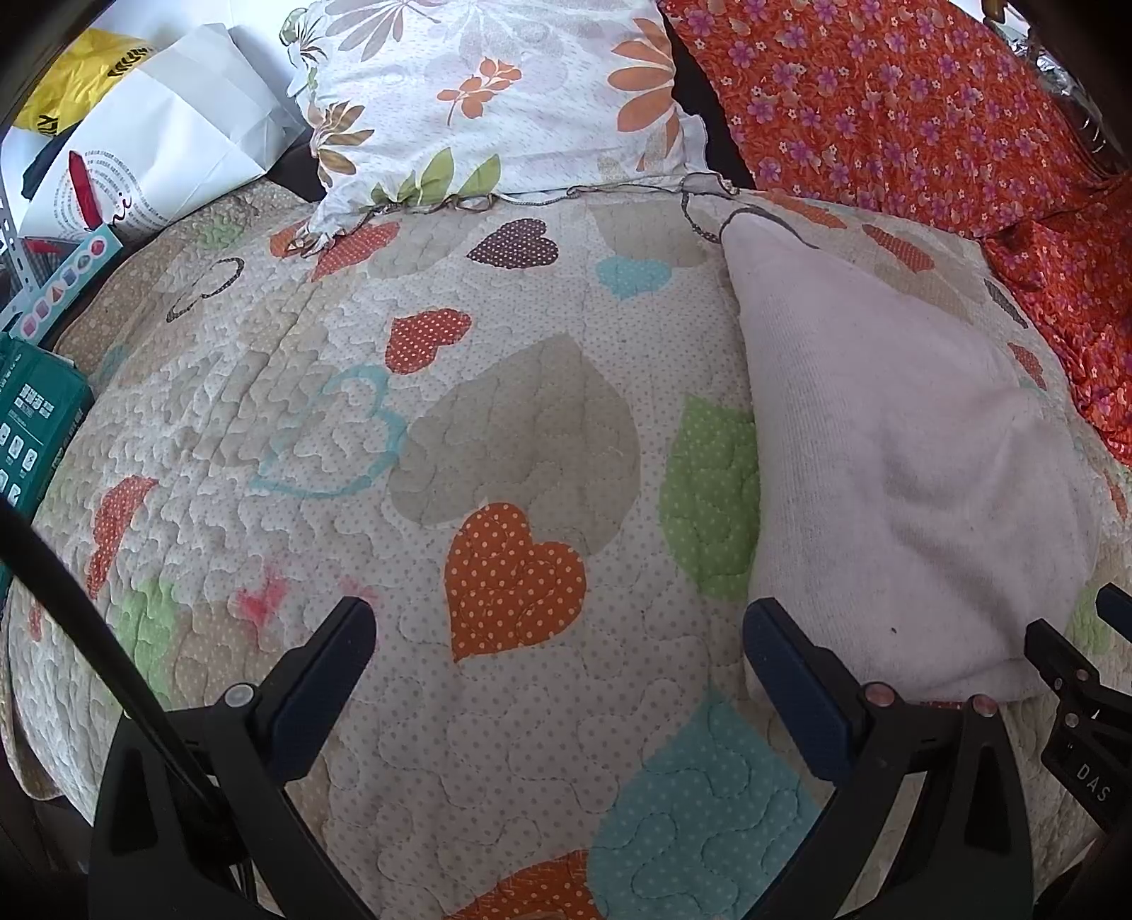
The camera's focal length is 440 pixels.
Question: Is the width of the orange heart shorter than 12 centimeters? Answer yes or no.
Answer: yes

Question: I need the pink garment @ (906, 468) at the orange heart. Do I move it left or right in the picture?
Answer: left

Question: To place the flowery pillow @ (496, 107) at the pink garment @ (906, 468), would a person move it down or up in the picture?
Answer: down

